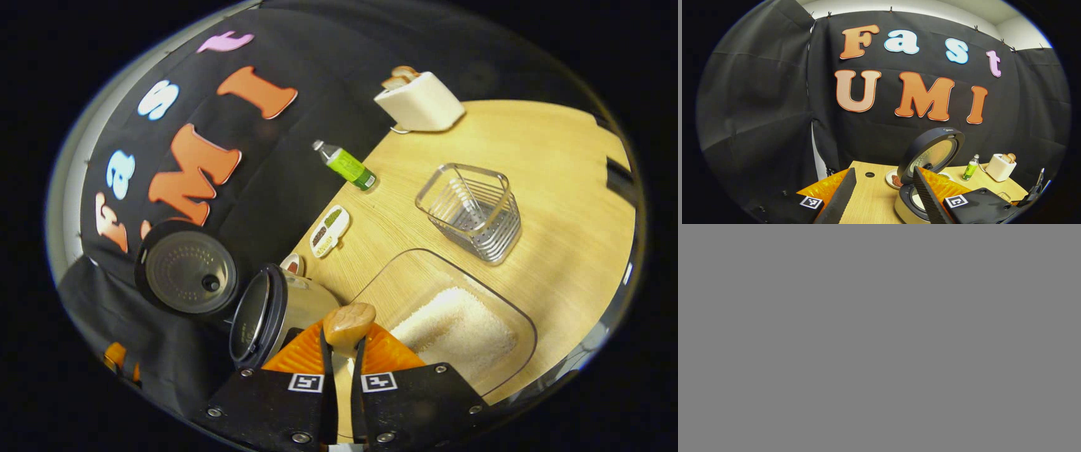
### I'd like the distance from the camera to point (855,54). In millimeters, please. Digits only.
762

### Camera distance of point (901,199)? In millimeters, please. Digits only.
310

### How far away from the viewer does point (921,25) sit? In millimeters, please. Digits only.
684

